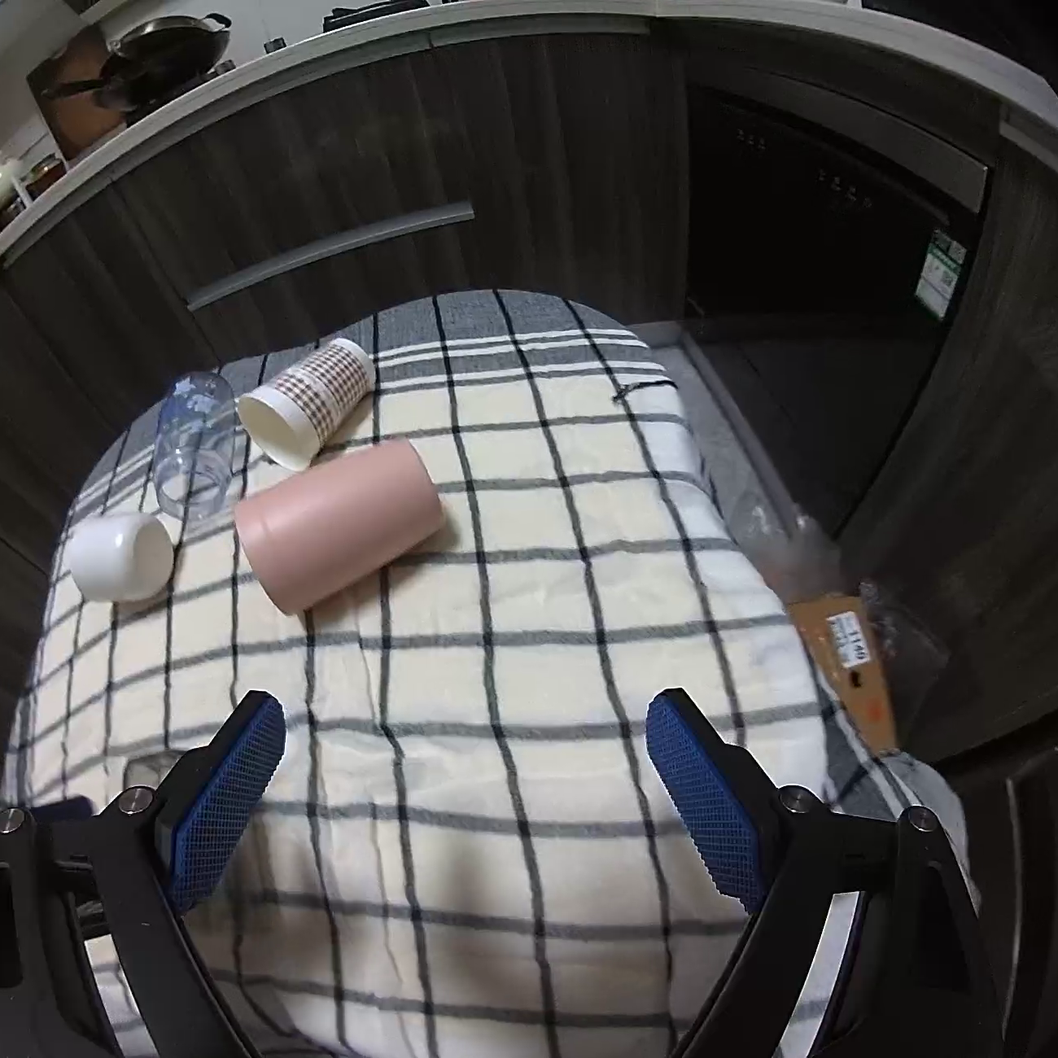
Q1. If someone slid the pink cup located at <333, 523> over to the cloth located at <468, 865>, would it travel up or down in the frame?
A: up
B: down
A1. B

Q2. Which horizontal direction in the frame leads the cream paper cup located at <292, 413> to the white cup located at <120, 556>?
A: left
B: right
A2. A

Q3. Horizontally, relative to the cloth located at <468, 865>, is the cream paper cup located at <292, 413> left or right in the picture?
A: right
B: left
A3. B

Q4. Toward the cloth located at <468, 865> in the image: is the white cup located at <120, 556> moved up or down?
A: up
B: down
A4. B

